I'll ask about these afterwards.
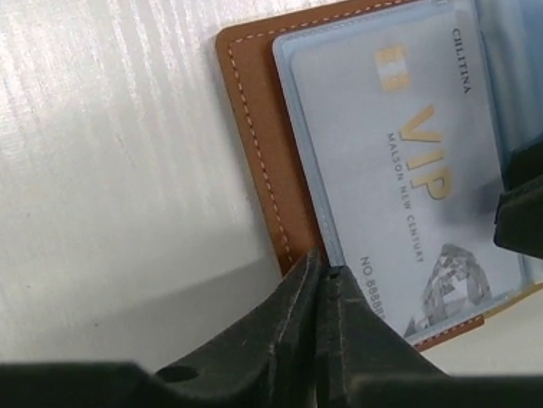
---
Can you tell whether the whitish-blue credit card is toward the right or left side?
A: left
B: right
B
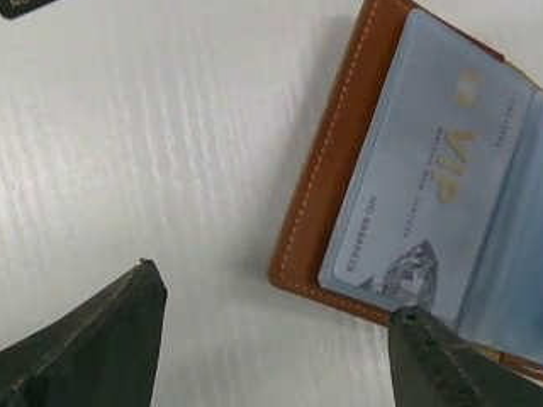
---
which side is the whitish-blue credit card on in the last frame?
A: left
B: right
B
